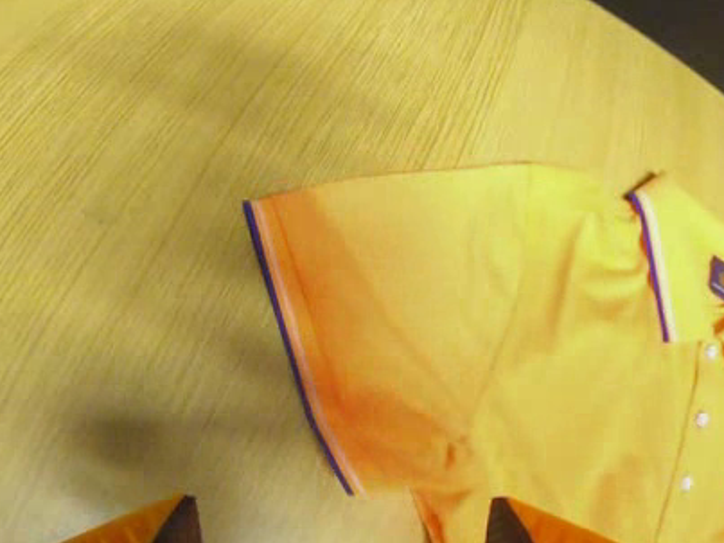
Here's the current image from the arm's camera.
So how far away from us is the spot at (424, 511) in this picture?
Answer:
24.9 cm
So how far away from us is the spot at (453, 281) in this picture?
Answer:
29.4 cm
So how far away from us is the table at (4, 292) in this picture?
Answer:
22.6 cm
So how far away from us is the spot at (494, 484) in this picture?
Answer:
26.2 cm
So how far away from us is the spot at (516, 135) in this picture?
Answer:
34.0 cm
